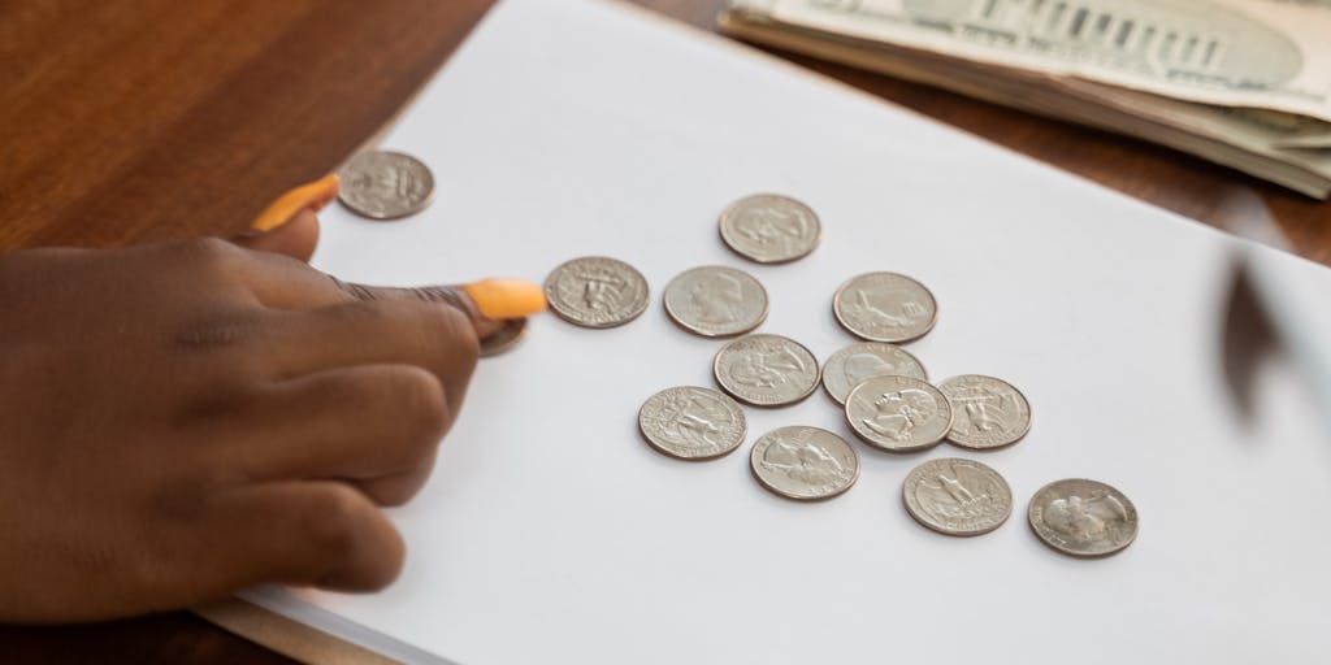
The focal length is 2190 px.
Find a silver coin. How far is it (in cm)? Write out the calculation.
Location: (1083, 517)
Edges: (1031, 508), (1135, 527)
Apparent size = √((1135 - 1031)² + (527 - 508)²) = 106 px
Real size ≈ 2.4 cm
Distance from the camera = focal length × real size / apparent size = 2190 × 2.4 / 106 = 49.6 cm
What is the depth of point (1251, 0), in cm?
65.0
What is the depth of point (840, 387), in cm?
52.2
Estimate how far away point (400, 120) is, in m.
0.592
